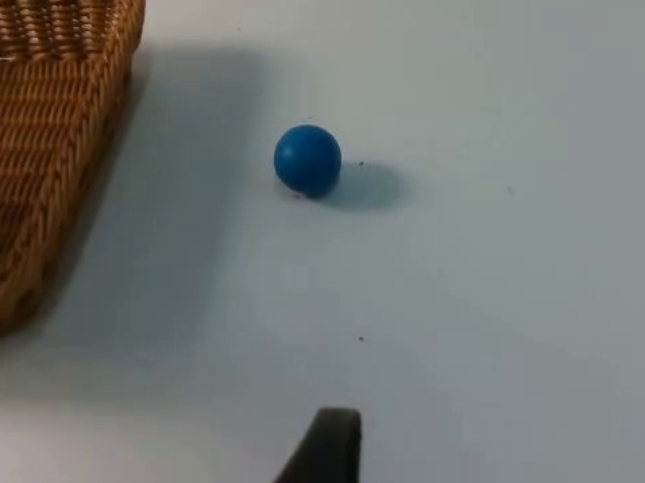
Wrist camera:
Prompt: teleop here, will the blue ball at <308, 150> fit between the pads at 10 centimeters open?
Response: yep

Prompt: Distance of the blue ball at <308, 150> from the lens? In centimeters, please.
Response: around 50.1 centimeters

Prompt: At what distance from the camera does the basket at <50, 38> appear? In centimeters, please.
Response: around 60.4 centimeters

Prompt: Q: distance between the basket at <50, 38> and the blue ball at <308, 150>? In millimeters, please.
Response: around 241 millimeters

